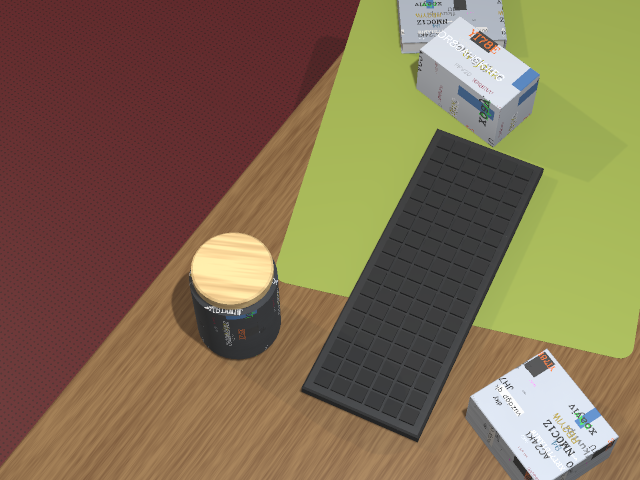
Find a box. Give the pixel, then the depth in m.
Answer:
(540, 423), 1.281 m

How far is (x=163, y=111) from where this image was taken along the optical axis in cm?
261.6

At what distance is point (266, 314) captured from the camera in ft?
4.32

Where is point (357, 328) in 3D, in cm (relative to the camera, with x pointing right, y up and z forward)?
(3.9, -9.3, 138.2)

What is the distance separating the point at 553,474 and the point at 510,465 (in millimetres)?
52

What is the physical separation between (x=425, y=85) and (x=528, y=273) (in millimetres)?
262

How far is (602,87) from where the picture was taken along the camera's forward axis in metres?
1.56

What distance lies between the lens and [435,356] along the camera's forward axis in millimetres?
1361

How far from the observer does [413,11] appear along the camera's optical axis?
1591mm

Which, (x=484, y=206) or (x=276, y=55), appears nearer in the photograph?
(x=484, y=206)

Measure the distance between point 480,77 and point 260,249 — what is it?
34.7 centimetres

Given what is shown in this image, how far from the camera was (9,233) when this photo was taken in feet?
8.12

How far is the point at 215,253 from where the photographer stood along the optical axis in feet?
4.28

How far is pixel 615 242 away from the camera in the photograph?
144.8cm

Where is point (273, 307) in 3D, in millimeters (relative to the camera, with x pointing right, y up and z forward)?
(-47, -68, 1325)

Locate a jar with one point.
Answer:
[235,295]

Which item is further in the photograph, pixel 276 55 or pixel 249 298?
pixel 276 55

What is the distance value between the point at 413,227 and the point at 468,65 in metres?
0.20

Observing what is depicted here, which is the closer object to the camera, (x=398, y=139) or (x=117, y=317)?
(x=398, y=139)
